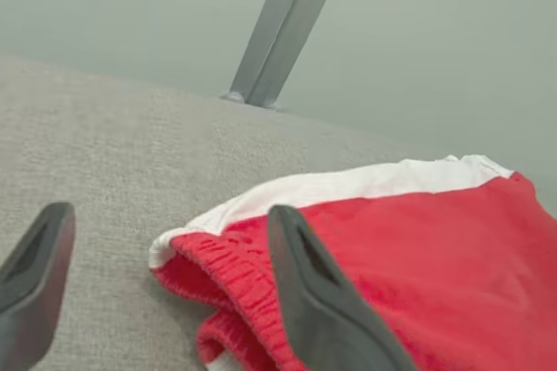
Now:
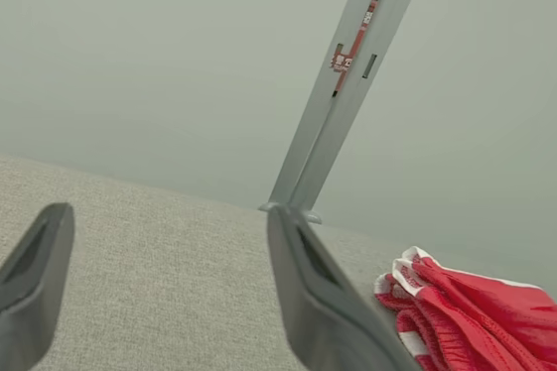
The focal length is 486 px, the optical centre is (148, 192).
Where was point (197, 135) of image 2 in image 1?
[147, 11]
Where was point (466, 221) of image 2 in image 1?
[439, 109]
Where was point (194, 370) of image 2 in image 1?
[152, 327]
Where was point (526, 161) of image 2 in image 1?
[511, 41]
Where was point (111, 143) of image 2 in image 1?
[44, 22]
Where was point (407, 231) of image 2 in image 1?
[377, 121]
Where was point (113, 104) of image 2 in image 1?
out of view
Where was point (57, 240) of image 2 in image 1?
on the gripper
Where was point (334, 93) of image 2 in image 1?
out of view
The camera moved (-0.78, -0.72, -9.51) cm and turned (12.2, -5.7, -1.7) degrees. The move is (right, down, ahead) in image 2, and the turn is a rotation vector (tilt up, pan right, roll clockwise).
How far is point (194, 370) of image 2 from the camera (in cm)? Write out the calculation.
Same point in image 1: (152, 327)
Lens distortion: small
Corrected for the turn = (152, 327) rotated by (-12.2, 5.7, 1.7) degrees = (197, 449)
Parallax in y = 449 − 370 = 79 px
Pixels from centre = 449 − 192 = 257 px
Depth = (focal length × move down − pixels from centre × move ahead) / parallax = (486 × (-0.72) − 257 × (-9.51)) / 79 = (-349.92 − (-2444.07)) / 79 = 2094.15 / 79 = 26.5 cm
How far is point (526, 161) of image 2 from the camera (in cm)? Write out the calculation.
Same point in image 1: (511, 41)
Lens distortion: too large to triangulate
Depth ≈ 73.1 cm
